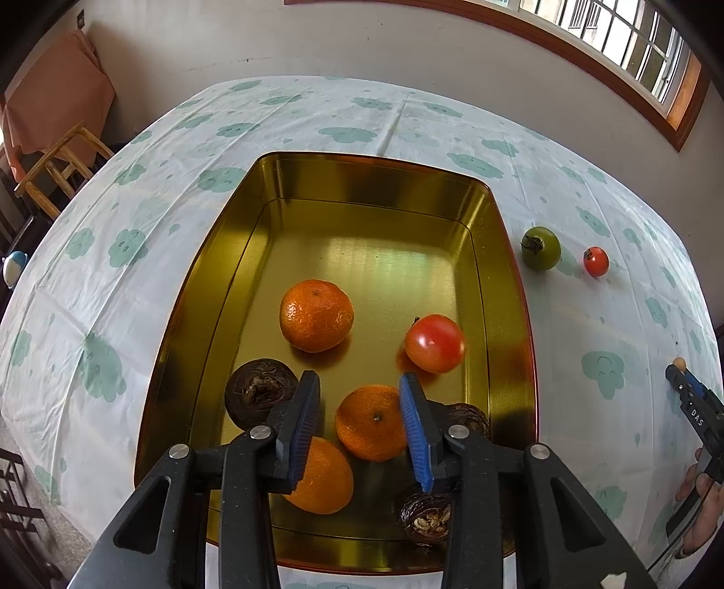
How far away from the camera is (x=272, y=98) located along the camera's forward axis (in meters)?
0.354

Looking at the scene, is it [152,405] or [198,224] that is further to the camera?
[198,224]

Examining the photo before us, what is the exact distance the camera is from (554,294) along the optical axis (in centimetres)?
19.7

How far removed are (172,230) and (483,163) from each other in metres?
0.347

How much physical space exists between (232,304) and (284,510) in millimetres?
129

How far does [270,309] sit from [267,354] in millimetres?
31

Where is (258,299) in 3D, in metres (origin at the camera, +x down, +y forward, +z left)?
(-0.005, 0.174, 0.067)

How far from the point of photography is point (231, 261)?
170 mm

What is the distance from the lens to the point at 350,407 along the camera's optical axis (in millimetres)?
122

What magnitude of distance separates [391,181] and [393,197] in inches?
0.64

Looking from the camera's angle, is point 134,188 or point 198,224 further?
point 134,188

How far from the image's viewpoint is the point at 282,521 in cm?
11.2

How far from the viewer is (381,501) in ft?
0.400

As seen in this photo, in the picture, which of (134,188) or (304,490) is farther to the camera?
(134,188)

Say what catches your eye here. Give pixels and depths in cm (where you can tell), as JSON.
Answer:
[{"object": "green tomato", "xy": [540, 248], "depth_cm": 18.7}, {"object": "small red tomato", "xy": [596, 262], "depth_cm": 20.0}, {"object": "gold tin tray", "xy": [511, 290], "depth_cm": 14.2}, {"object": "wooden chair", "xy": [58, 168]}]

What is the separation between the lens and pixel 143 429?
3.35 inches

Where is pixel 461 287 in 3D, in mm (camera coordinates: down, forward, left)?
(-14, 191, -73)

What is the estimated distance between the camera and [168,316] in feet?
0.533
